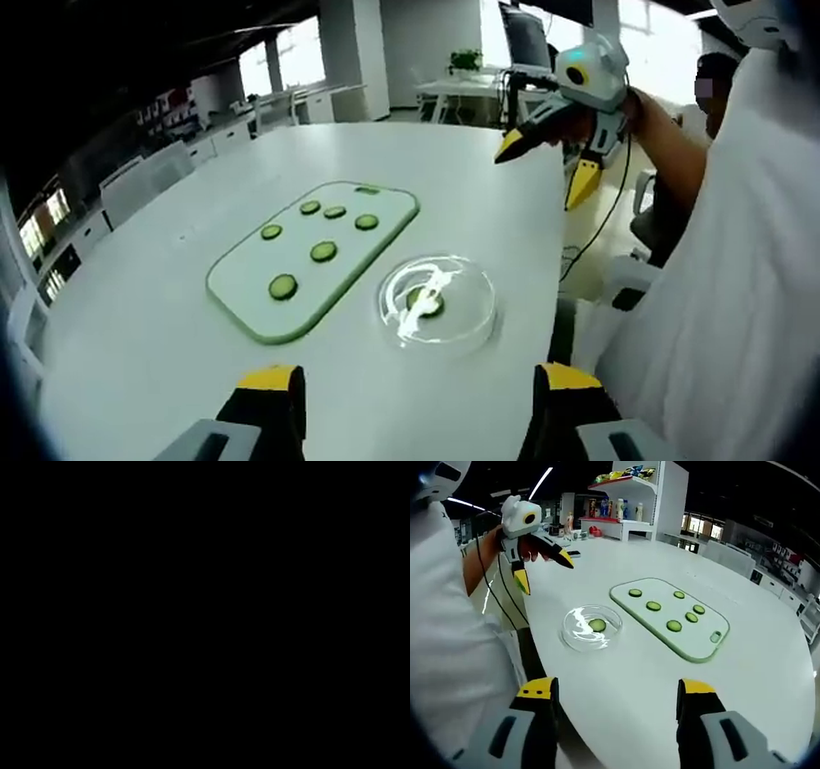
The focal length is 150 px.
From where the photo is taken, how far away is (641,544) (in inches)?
37.96

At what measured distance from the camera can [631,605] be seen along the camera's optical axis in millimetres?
326

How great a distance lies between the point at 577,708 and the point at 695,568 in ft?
2.397

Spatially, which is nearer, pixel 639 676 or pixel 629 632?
pixel 639 676

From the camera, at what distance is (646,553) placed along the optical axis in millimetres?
742

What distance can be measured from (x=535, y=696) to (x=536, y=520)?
0.943ft

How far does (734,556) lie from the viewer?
2.622ft

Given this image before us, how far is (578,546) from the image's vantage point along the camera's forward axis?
797 millimetres

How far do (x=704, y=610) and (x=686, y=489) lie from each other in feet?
12.077

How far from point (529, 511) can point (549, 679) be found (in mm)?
270

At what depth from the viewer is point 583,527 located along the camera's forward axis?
1279 mm

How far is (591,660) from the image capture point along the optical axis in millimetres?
216

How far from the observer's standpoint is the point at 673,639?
0.250m

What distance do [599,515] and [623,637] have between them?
4.556 feet

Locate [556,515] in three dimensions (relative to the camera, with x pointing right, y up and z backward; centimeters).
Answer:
(-239.8, 398.2, -480.7)

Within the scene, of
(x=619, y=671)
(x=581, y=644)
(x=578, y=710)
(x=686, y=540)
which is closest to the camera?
(x=578, y=710)

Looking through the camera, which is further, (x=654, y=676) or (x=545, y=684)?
(x=654, y=676)

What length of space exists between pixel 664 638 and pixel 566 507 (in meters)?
6.536

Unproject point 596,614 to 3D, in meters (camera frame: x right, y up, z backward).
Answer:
(-0.038, 0.001, -0.305)

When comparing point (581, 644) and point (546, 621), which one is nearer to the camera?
point (581, 644)

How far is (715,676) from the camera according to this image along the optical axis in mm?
190

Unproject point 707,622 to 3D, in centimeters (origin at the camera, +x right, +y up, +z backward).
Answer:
(20.8, -1.9, -29.3)

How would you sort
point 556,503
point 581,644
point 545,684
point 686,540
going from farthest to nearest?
point 556,503 → point 686,540 → point 581,644 → point 545,684
